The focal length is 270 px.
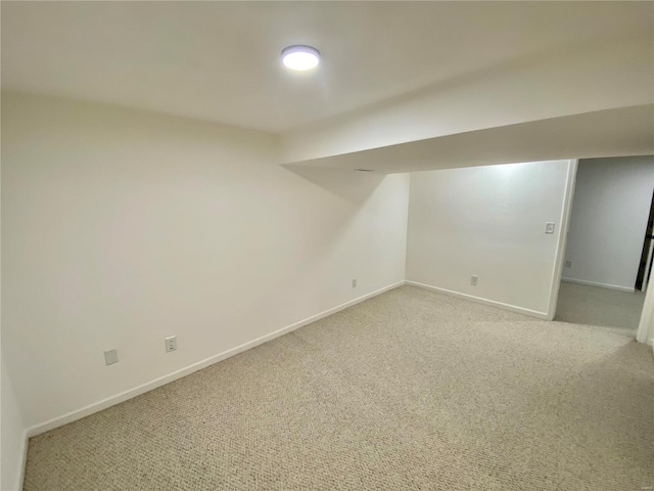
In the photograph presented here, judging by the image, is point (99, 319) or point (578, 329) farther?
point (578, 329)

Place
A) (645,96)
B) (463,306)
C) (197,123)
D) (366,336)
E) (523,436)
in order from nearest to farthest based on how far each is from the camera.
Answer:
(645,96), (523,436), (197,123), (366,336), (463,306)

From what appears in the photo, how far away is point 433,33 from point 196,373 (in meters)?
2.73

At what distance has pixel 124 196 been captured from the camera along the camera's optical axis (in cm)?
183

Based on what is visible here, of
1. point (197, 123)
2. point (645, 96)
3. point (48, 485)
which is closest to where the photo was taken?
point (645, 96)

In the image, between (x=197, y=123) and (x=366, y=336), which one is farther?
(x=366, y=336)

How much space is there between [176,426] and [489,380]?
2.36 metres

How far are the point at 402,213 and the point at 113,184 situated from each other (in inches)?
144

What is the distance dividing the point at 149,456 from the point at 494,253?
13.2 feet

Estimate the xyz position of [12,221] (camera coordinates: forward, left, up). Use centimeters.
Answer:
(151, 176, 13)

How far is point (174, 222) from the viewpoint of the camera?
2066mm

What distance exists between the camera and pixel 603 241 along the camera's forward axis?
14.6 feet

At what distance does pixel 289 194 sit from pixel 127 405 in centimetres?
215

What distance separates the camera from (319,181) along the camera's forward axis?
305 centimetres

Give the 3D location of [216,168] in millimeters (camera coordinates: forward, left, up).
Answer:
(2238, 919, 639)

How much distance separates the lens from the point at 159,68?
123 centimetres

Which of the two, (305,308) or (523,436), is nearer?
(523,436)

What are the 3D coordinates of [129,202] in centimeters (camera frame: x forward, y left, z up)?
(185, 136, 30)

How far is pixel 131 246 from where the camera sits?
1.89 m

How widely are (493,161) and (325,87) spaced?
205 cm

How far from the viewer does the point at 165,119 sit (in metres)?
1.95

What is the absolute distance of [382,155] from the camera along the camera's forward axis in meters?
2.08

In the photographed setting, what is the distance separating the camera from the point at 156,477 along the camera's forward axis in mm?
1444
